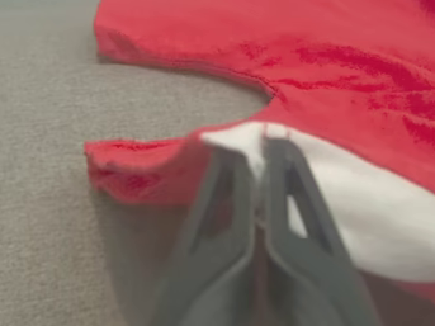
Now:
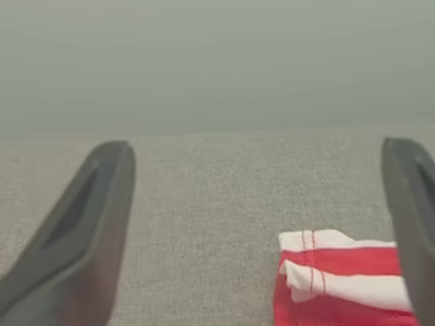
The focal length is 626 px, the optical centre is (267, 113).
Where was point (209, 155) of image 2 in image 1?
out of view
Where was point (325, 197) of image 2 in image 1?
[116, 85]
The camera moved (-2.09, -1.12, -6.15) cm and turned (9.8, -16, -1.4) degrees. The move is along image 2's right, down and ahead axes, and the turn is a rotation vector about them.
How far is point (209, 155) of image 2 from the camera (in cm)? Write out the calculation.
In image 1: out of view, so can't triangulate
Depth ~ 41.3 cm
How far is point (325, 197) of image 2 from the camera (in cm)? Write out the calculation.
In image 1: (116, 85)
Lens distortion: small
With the camera's turn undone = (116, 85) rotated by (-9.8, 16, 1.4) degrees = (293, 191)
Shift in x = 293 - 325 = -32 px
Pixels from centre = 293 - 267 = 26 px
Depth = (focal length * move right - pixels from centre * move ahead) / shift = (626 * (-2.09) - 26 * (-6.15)) / (-32) = (-1308.34 - (-159.9)) / (-32) = -1148.44 / (-32) = 35.9 cm
